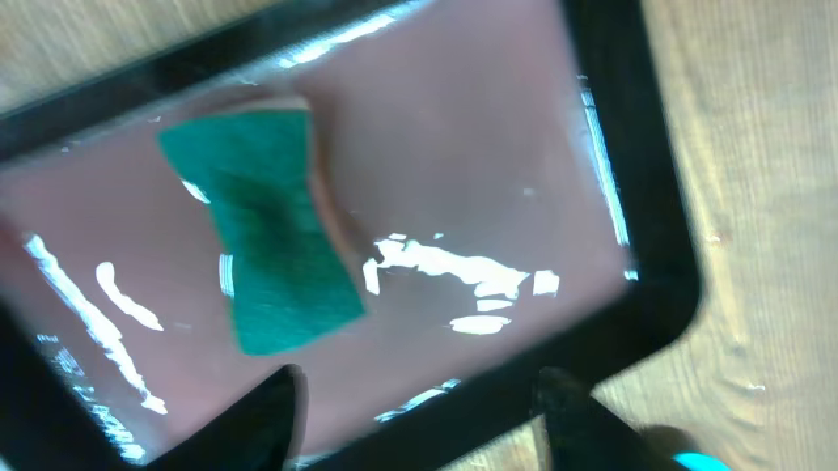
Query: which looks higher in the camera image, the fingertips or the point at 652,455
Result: The fingertips
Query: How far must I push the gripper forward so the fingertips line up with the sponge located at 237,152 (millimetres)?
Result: ~69 millimetres
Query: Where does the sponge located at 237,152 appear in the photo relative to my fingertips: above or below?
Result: Above
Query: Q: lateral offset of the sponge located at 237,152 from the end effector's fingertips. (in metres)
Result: Left: 0.06 metres
